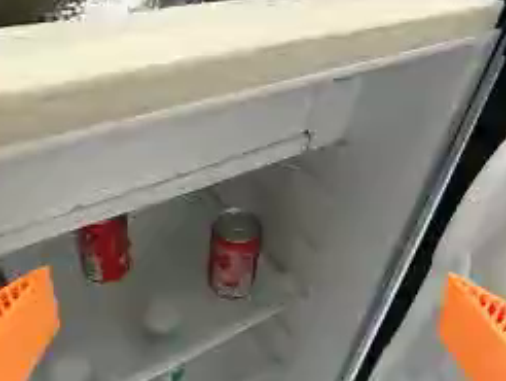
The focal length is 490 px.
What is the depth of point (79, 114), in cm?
18.3
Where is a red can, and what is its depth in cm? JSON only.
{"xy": [237, 231], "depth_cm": 53.7}
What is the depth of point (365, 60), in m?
0.264
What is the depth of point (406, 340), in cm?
40.0
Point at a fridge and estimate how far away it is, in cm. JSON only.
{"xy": [414, 132], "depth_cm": 39.5}
